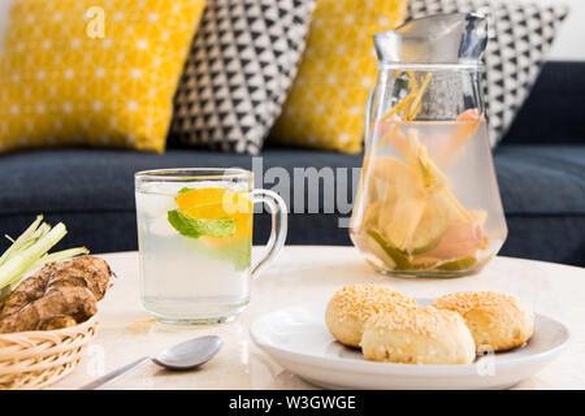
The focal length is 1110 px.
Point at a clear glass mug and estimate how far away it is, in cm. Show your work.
Position in the image: (200, 242)
Edges: (185, 324), (215, 169)
Apparent size = sqrt((215 - 185)**2 + (324 - 169)**2) = 158 px
Actual size ~ 11.7 cm
Depth = focal length * actual size / apparent size = 1110 * 11.7 / 158 = 82.2 cm
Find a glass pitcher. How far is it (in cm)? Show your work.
Position in the image: (428, 155)
Edges: (425, 274), (433, 17)
Apparent size = sqrt((433 - 425)**2 + (274 - 17)**2) = 257 px
Actual size ~ 22.7 cm
Depth = focal length * actual size / apparent size = 1110 * 22.7 / 257 = 98.0 cm
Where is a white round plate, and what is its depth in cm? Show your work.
Position in the image: (356, 372)
Edges: (252, 338), (546, 364)
Apparent size = sqrt((546 - 252)**2 + (364 - 338)**2) = 295 px
Actual size ~ 18.2 cm
Depth = focal length * actual size / apparent size = 1110 * 18.2 / 295 = 68.5 cm
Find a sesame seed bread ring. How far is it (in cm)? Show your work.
Position in the image: (419, 338)
Edges: (363, 336), (472, 339)
Apparent size = sqrt((472 - 363)**2 + (339 - 336)**2) = 109 px
Actual size ~ 6.8 cm
Depth = focal length * actual size / apparent size = 1110 * 6.8 / 109 = 69.2 cm
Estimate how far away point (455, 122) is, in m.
0.972
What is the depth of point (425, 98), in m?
0.972
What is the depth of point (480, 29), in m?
0.973
